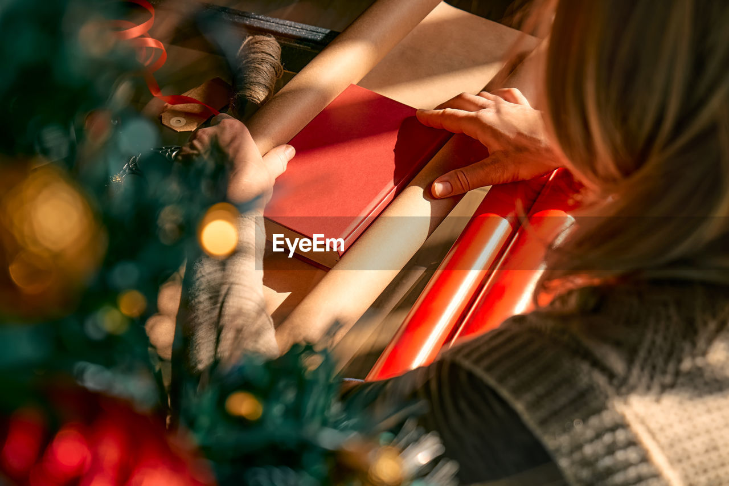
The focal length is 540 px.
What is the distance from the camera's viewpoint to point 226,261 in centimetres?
65

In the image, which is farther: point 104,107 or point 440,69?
point 440,69

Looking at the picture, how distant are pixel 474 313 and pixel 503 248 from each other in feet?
0.40

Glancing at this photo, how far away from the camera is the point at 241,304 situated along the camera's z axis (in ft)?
1.90

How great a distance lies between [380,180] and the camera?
2.61ft

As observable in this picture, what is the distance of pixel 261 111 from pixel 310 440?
67cm

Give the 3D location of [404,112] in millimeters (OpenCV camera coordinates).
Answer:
(64, -211, 876)

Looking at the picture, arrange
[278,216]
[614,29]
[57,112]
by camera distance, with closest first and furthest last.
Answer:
[57,112] < [614,29] < [278,216]

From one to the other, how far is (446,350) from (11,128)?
16.2 inches

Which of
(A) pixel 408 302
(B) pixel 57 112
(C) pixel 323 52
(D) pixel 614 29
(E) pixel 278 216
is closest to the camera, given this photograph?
(B) pixel 57 112

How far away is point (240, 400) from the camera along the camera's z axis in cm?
30

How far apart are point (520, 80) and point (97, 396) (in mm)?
877

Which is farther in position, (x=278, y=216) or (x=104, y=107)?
(x=278, y=216)

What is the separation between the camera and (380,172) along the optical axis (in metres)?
0.80

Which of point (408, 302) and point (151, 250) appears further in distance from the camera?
point (408, 302)

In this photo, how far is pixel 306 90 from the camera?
2.90 ft

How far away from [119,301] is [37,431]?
0.23 feet

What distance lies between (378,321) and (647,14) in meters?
0.68

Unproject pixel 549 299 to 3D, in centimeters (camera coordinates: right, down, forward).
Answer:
(24, 7, 71)

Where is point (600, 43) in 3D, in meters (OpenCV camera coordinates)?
(0.17, -0.15, 0.39)

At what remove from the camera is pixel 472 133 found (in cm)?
86

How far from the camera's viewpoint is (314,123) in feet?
2.80

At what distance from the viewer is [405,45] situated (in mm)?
1052
